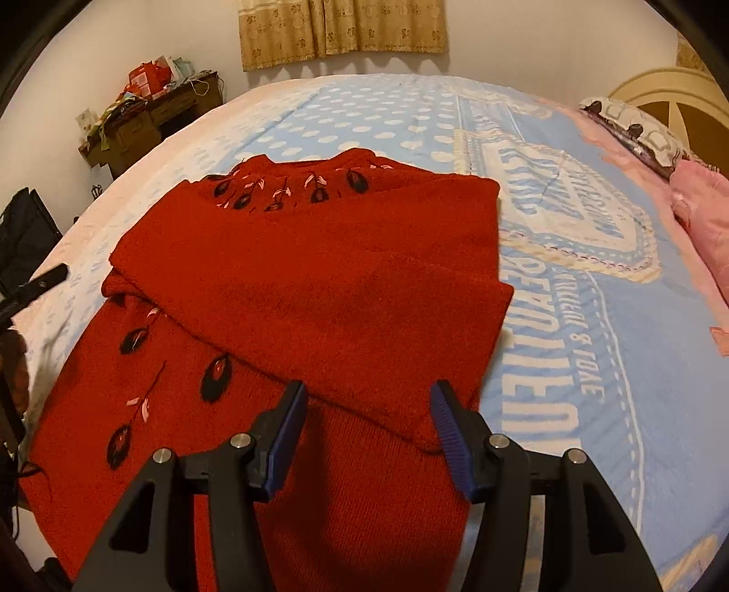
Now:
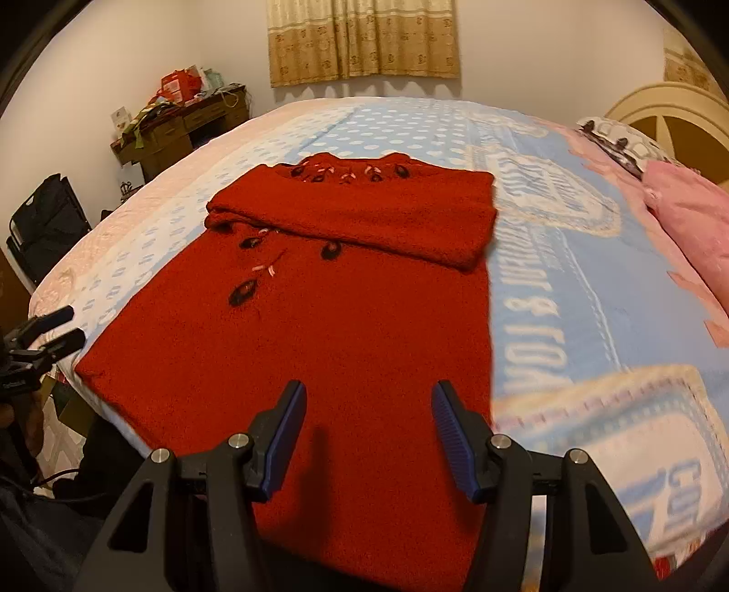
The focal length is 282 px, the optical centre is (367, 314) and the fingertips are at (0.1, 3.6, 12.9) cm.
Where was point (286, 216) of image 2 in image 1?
[182, 286]
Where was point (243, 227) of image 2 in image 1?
[134, 304]
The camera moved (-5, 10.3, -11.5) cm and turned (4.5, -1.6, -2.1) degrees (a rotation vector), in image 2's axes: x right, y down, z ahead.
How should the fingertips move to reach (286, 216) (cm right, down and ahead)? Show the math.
In image 1: (182, 286)
Lens distortion: too large to triangulate
Depth by eye ≈ 29.6 cm
Right of the camera ≈ -9.2 cm
Down from the camera ≈ -11.1 cm
From the fingertips = (right, down, depth) - fingertips = (-9.2, -11.1, 29.6) - (0.1, 3.6, 12.9) = (-9.3, -14.7, 16.7) cm
Would closing now pinch that exact spot? no
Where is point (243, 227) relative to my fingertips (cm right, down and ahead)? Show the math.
In image 1: (134, 304)
Lens distortion: too large to triangulate
Depth by eye ≈ 30.4 cm
Right of the camera ≈ -14.9 cm
Down from the camera ≈ -10.4 cm
From the fingertips = (right, down, depth) - fingertips = (-14.9, -10.4, 30.4) - (0.1, 3.6, 12.9) = (-15.0, -14.0, 17.5) cm
Would closing now pinch that exact spot? no
